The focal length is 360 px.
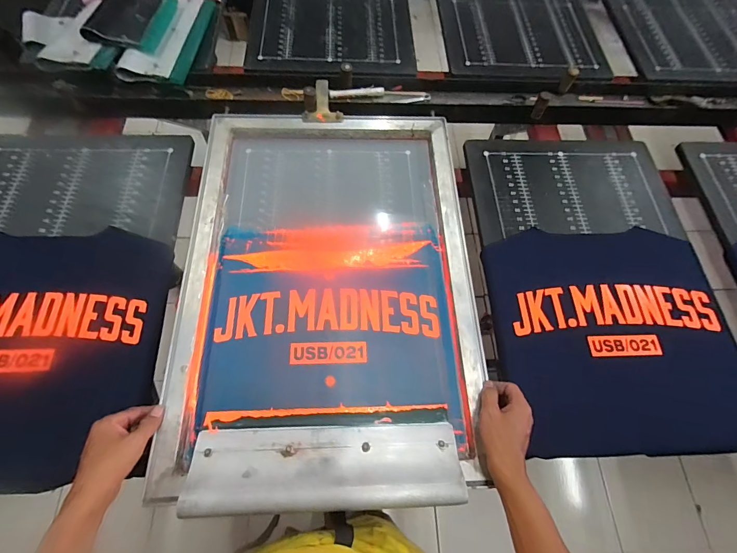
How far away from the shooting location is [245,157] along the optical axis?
704 mm

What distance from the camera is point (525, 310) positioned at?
1.996 ft

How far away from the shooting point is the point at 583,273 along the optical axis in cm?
64.2

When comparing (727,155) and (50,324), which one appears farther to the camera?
(727,155)

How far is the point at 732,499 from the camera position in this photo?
1166 mm

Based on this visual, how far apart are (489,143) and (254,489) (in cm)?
73.0

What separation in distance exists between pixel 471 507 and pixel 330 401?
858 millimetres

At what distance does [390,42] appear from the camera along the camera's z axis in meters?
0.87

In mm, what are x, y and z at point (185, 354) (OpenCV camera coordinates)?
(-267, 114, 529)

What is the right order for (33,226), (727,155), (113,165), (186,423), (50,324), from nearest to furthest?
(186,423)
(50,324)
(33,226)
(113,165)
(727,155)

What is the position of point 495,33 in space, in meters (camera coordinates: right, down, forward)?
(0.365, -0.698, 1.043)

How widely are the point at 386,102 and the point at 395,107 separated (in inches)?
0.88

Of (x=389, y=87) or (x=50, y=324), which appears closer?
(x=50, y=324)

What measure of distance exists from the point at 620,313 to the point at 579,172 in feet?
0.99

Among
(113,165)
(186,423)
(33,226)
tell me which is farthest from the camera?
(113,165)

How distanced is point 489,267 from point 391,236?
0.18 m

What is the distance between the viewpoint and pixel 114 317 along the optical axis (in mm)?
569

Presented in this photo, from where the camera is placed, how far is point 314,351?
1.851 ft

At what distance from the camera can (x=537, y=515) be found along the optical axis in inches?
16.08

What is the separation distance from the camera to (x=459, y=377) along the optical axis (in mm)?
552

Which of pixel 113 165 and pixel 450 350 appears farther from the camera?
pixel 113 165

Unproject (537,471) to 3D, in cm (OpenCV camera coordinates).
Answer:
(56.1, 64.9, 120.7)

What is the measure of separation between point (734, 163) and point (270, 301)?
3.182 ft
